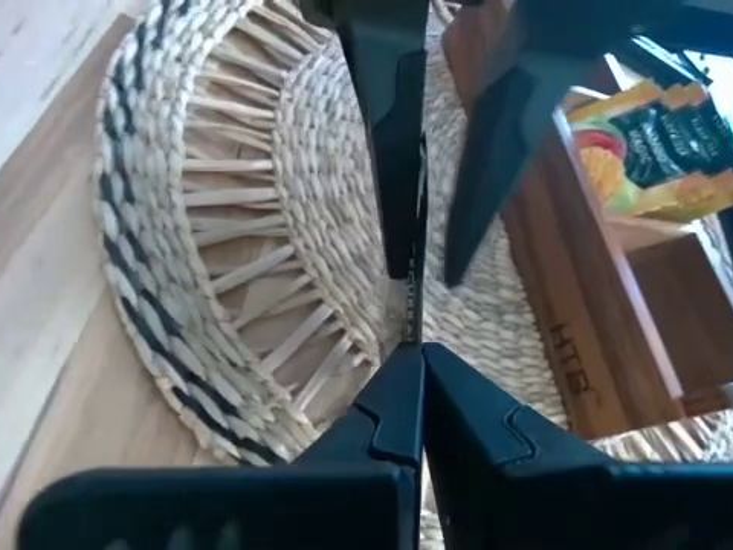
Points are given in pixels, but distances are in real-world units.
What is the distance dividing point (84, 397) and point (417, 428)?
114 mm

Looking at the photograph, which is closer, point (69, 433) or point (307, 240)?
point (69, 433)

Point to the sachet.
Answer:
(408, 298)

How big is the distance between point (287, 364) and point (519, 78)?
0.367 ft

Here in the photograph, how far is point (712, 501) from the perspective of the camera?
0.034 metres

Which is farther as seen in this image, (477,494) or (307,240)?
(307,240)

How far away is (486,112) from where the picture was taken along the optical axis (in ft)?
0.383

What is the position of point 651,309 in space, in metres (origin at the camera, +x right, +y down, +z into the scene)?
(0.138, 0.017, 0.234)

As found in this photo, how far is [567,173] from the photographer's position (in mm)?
202

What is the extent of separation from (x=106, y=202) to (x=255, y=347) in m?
0.068

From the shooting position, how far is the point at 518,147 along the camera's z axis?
0.364ft

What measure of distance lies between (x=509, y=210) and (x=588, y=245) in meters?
0.048

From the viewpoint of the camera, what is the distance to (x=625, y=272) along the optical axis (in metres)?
0.182

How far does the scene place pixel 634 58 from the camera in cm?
41.7

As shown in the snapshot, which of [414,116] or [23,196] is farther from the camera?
[23,196]

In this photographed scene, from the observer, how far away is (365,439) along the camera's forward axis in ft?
0.210

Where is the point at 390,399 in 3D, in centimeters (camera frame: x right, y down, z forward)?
(0.4, 1.9, 7.6)

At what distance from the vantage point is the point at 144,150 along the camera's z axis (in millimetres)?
180
